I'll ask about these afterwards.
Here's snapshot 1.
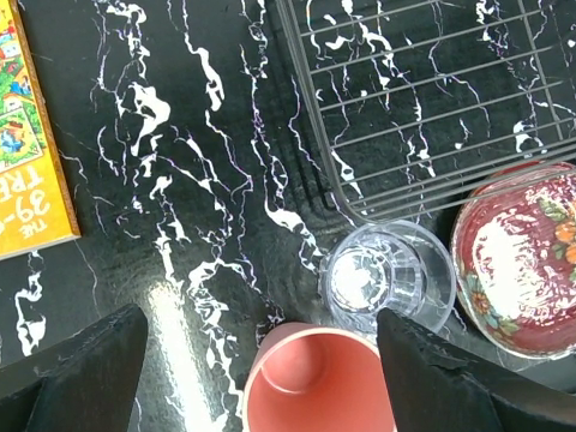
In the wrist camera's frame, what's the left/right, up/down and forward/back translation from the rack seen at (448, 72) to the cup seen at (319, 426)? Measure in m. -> 0.118 meters left; 0.264 meters down; 0.089 meters back.
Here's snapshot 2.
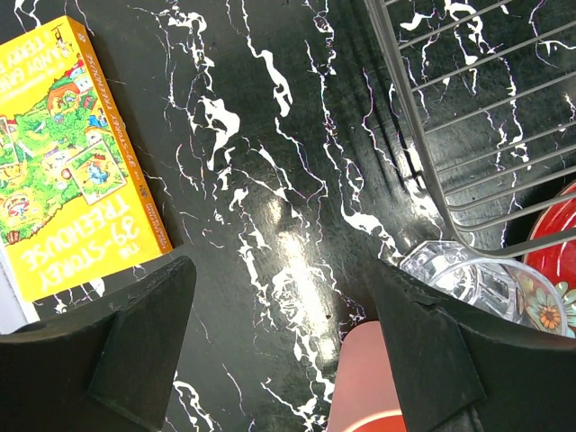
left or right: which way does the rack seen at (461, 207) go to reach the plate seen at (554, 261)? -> Right.
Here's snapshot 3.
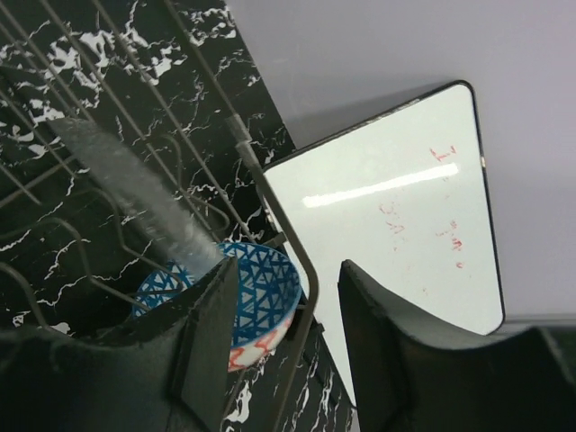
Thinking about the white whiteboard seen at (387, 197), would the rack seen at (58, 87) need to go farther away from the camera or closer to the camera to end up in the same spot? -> Farther.
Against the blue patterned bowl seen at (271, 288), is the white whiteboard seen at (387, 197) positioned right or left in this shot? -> Right.
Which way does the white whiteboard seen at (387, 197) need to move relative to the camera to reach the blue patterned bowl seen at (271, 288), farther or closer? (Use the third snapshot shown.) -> Closer.
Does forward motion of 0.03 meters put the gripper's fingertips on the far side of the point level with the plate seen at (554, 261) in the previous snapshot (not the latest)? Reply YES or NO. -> NO.
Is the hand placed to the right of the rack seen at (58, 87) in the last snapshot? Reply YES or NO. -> YES.
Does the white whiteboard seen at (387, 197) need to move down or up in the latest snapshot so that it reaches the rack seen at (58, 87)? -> Up.
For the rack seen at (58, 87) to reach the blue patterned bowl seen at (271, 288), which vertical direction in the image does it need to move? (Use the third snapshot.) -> Down.
